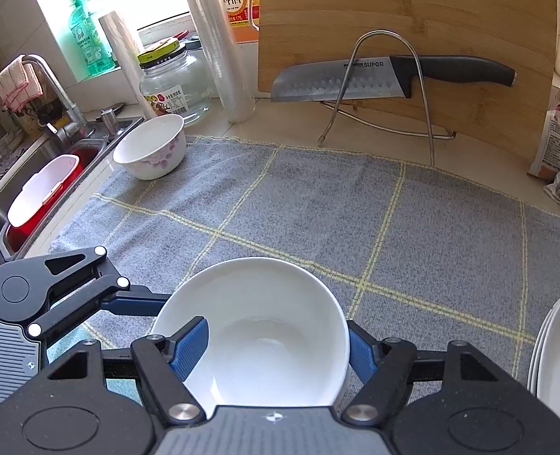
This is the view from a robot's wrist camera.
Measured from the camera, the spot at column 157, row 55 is 15.3 in away.
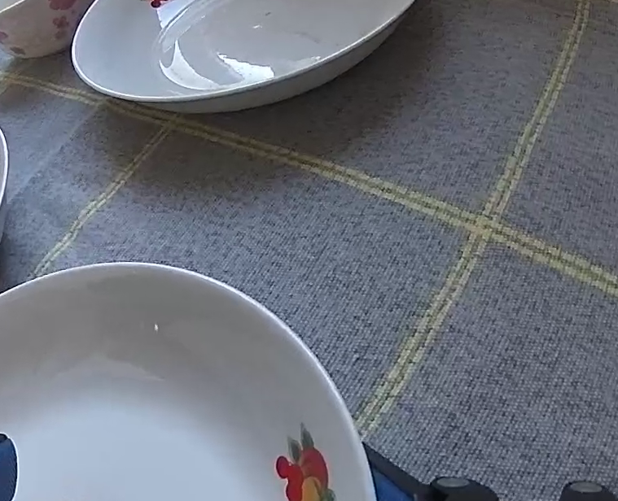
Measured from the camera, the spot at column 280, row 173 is 9.1 in away.
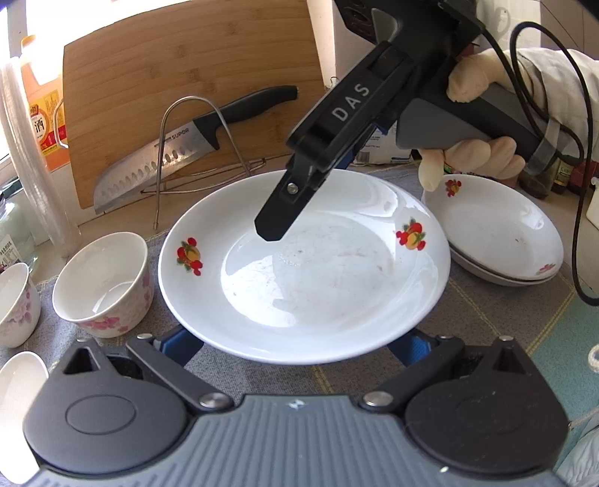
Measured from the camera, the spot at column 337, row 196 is 8.2 in away.
